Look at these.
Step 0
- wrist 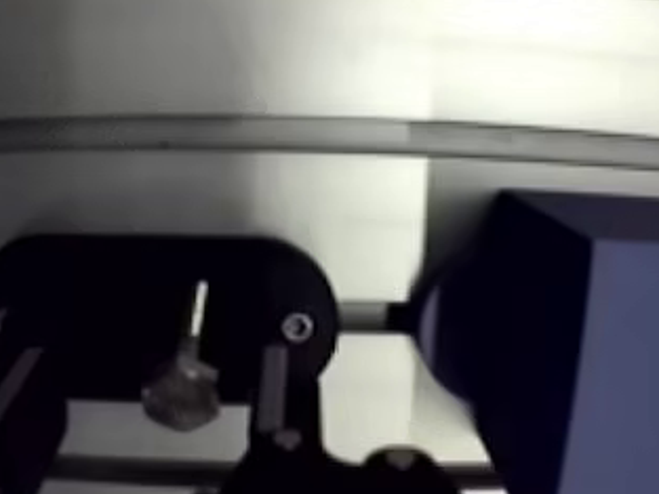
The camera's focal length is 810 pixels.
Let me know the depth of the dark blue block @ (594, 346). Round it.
around 16 centimeters
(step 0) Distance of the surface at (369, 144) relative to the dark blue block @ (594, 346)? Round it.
around 9 centimeters
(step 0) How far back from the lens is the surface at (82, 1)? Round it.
around 20 centimeters
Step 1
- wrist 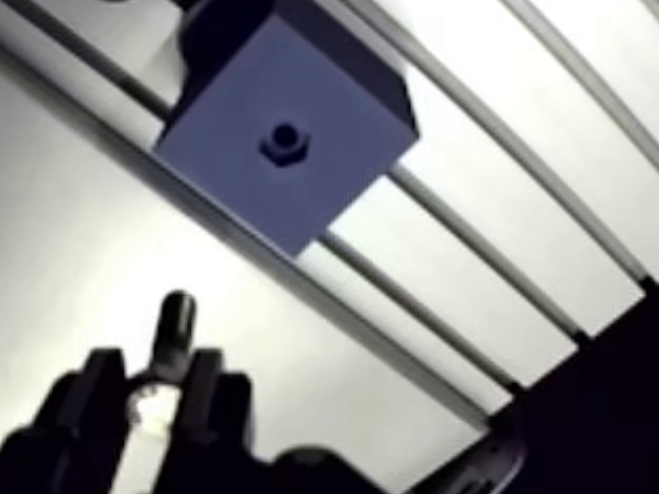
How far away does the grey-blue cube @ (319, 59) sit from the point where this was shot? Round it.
around 30 centimeters
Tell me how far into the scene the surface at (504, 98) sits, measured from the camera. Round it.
around 37 centimeters
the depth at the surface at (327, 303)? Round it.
around 43 centimeters
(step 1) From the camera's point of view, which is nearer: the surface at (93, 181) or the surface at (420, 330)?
the surface at (93, 181)
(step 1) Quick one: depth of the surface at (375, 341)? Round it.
around 44 centimeters
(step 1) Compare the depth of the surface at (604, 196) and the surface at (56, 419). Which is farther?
the surface at (604, 196)
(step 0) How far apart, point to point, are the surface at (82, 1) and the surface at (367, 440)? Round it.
around 15 centimeters
